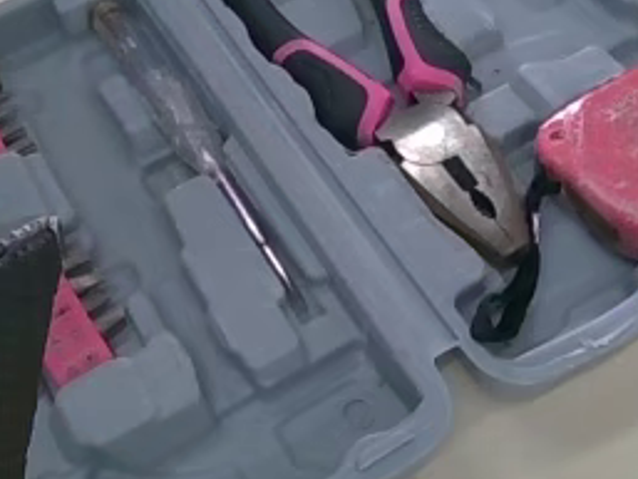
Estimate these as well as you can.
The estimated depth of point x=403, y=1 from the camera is 30.9cm.
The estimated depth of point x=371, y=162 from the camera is 28.3cm.
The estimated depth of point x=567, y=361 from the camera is 24.5cm.
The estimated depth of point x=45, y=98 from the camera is 31.3cm.
